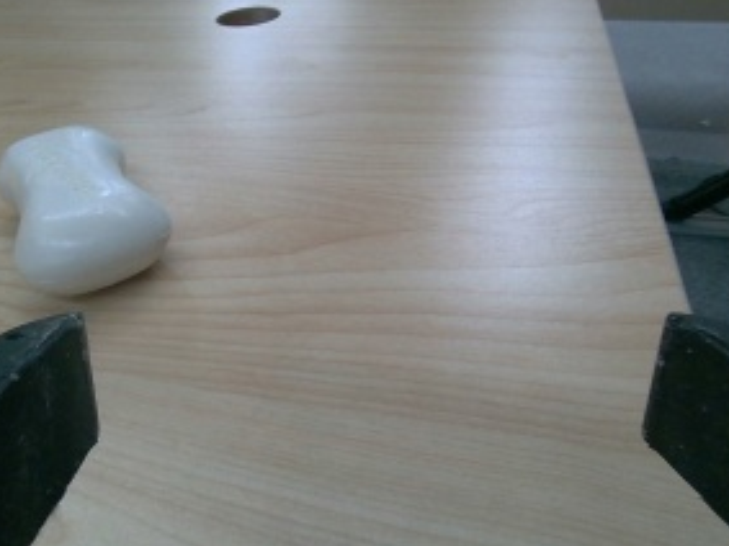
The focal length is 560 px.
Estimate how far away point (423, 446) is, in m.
0.141
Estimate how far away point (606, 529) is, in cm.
12.2
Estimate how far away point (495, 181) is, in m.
0.227
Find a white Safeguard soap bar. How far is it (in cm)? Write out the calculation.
Position in the image: (94, 230)
Endpoints: (19, 225), (140, 191)
Size in the image = sqrt((140 - 19)^2 + (225 - 191)^2) = 126 px
Actual size ≈ 4.1 cm
Depth = focal length * actual size / size in the image = 560 * 4.1 / 126 = 18.2 cm
